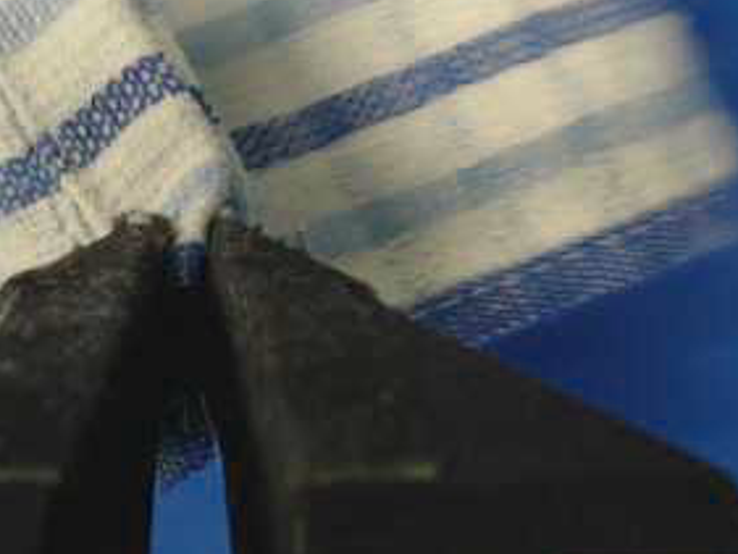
From point (x=621, y=156), how far is point (x=390, y=242)? Answer in metres.
=> About 0.031 metres
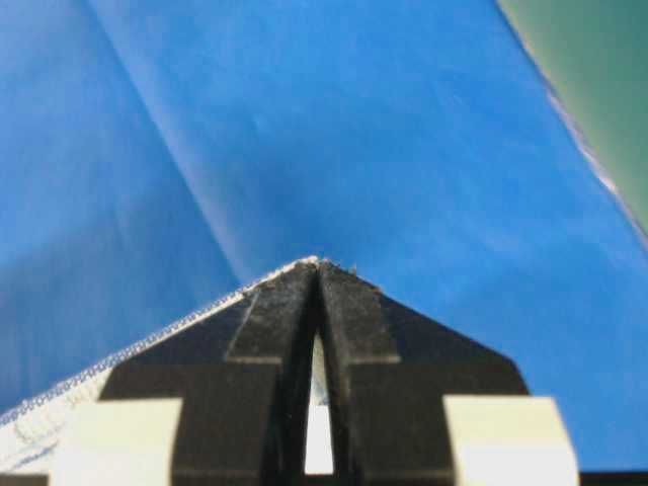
From point (x=570, y=310), how far is point (x=411, y=231)? Answer in metres.
=> About 0.076 metres
